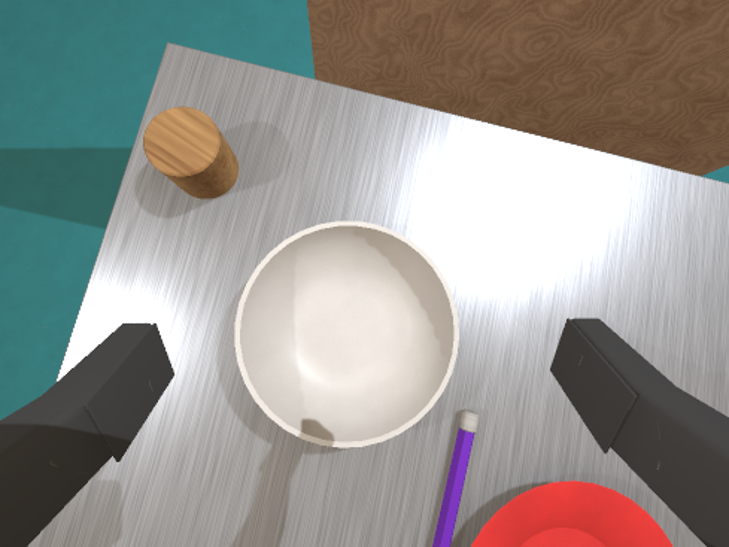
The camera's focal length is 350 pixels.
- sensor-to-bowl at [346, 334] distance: 22.5 centimetres
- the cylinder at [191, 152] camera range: 19.8 centimetres
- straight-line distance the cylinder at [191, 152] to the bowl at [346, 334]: 14.0 centimetres
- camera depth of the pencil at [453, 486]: 21.1 centimetres
